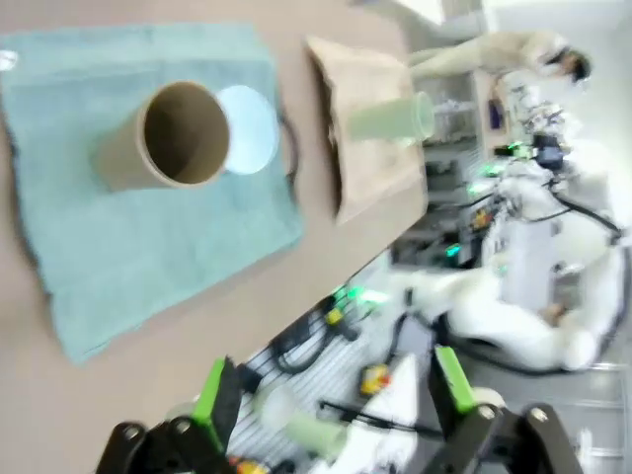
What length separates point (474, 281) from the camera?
91.7 cm

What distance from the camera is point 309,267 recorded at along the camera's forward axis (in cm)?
65.4

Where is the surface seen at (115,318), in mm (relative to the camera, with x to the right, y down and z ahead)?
(-221, 84, 351)

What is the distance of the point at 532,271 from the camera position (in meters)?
2.122

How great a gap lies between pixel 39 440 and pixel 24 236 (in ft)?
0.767

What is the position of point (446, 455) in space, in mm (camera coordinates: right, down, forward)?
(32, 51, 72)

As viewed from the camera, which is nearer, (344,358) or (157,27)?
(157,27)

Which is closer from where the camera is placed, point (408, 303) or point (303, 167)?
point (303, 167)

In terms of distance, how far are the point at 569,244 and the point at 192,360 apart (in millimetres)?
3668

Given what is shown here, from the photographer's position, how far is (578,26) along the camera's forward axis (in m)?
2.464

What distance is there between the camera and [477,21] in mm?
2794

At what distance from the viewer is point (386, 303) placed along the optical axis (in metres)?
1.024

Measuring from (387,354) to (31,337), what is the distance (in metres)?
1.178

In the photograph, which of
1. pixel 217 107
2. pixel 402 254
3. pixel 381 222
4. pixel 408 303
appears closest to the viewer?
pixel 217 107

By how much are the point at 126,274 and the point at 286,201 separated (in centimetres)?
27.7

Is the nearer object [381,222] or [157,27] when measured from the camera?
[157,27]

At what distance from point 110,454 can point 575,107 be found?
4.752m

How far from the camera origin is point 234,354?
0.522 m

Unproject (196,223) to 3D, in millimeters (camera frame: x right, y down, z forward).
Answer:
(-152, -25, 448)

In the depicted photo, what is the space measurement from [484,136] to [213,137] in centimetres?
221.9

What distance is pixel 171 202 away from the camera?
0.419 metres

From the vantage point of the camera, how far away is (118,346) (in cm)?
37.2

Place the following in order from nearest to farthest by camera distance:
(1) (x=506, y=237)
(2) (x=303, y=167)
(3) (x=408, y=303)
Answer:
(2) (x=303, y=167) → (3) (x=408, y=303) → (1) (x=506, y=237)
